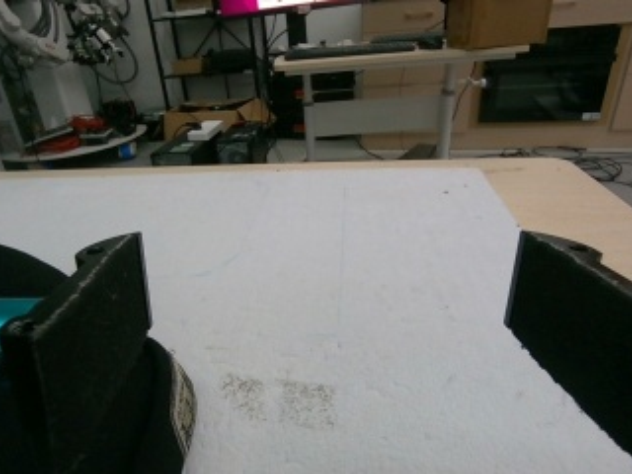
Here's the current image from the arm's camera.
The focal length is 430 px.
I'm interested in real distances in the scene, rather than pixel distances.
<question>Can you measure the spot at (277,303) to the spot at (577,48)? Use a full sentence.</question>
<answer>The spot at (277,303) and the spot at (577,48) sit about 278.5 centimeters from each other.</answer>
<question>Please estimate how far the spot at (378,425) lies from the spot at (64,72). Use a full sentence.</question>
<answer>Between the spot at (378,425) and the spot at (64,72), the distance is 341.3 centimeters.</answer>
<question>How far is the spot at (384,313) away from the spot at (629,348)? Use a full sentence.</question>
<answer>The Euclidean distance from the spot at (384,313) to the spot at (629,348) measures 16.9 centimeters.</answer>
<question>What distance is the spot at (629,348) from the camera at? Use a full sentence.</question>
<answer>The depth of the spot at (629,348) is 7.1 centimeters.</answer>
